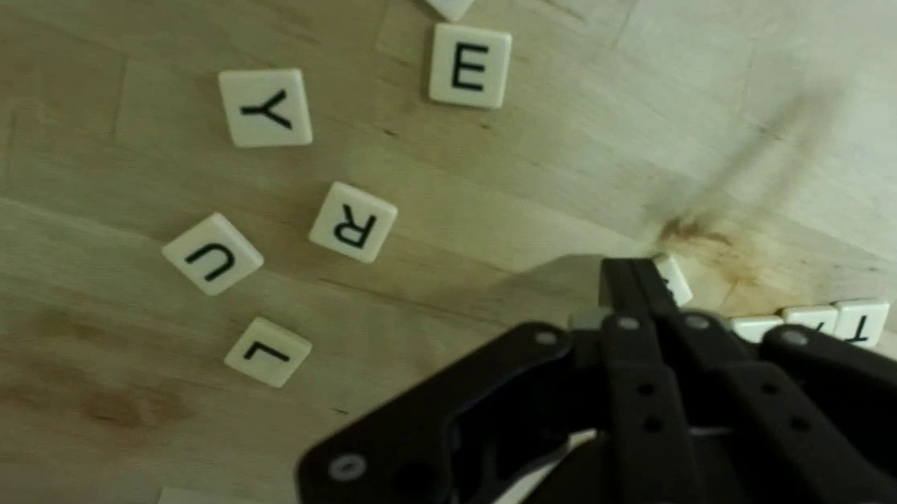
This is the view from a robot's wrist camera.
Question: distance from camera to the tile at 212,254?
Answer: 15.9 centimetres

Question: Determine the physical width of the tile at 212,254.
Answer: 1.8 centimetres

